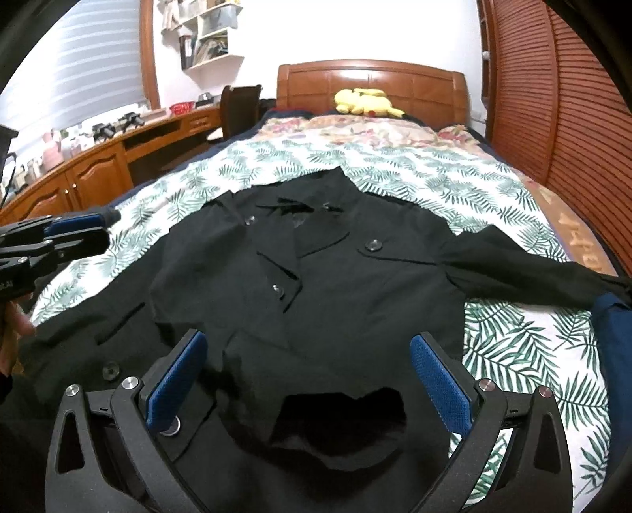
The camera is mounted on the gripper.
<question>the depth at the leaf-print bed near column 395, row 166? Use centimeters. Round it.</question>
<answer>About 62 centimeters from the camera.</answer>
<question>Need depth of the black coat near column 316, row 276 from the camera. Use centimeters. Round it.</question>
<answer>30 centimeters or so.</answer>
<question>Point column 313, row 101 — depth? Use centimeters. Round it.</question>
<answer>Somewhere near 154 centimeters.</answer>
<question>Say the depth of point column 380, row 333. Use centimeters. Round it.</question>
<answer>22 centimeters or so.</answer>
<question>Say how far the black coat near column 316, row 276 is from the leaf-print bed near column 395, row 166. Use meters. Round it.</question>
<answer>Close to 0.49 meters.</answer>
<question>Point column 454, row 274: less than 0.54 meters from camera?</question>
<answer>Yes.</answer>
